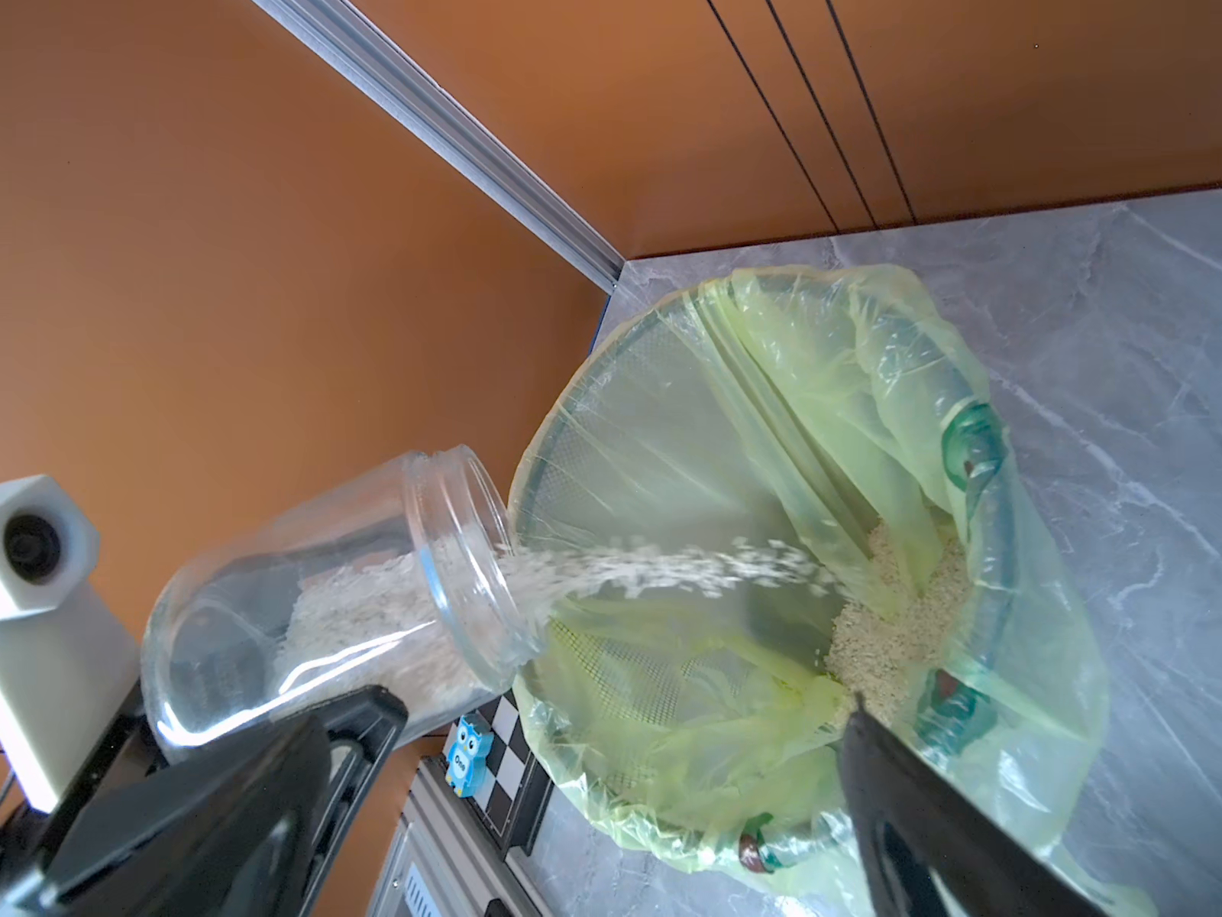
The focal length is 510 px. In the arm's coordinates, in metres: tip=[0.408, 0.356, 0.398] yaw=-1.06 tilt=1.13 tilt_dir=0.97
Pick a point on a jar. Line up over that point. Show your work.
Jar: pixel (362, 594)
Spot straight below the gripper: (978, 743)
Gap right in the picture ≈ -0.084 m
Gap up in the picture ≈ 0.036 m
Picture right, in the arm's axes = (cos(yaw), sin(yaw)) = (cos(-1.06), sin(-1.06)) = (0.489, -0.872)
Picture up, in the arm's axes = (-sin(yaw), cos(yaw)) = (0.872, 0.489)
Move = gap right × picture right + gap up × picture up = -0.084 × (0.489, -0.872) + 0.036 × (0.872, 0.489) = (-0.010, 0.091) m
Target = tip + move = (0.408, 0.356) + (-0.010, 0.091) = (0.398, 0.447) m
Distance to move = √((-0.010)² + 0.091²) = 0.092 m
Lined up before moving (within 0.02 m)? 0.092 ≥ 0.02, so no
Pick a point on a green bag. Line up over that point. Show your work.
Green bag: pixel (779, 409)
Spot straight below the gripper: (978, 743)
Gap right in the picture ≈ -0.016 m
Gap up in the picture ≈ 0.155 m
Picture right, in the arm's axes = (cos(yaw), sin(yaw)) = (cos(-1.06), sin(-1.06)) = (0.489, -0.872)
Picture up, in the arm's axes = (-sin(yaw), cos(yaw)) = (0.872, 0.489)
Move = gap right × picture right + gap up × picture up = -0.016 × (0.489, -0.872) + 0.155 × (0.872, 0.489) = (0.127, 0.090) m
Target = tip + move = (0.408, 0.356) + (0.127, 0.090) = (0.535, 0.446) m
Distance to move = √(0.127² + 0.090²) = 0.156 m
Lined up before moving (within 0.02 m)? 0.156 ≥ 0.02, so no
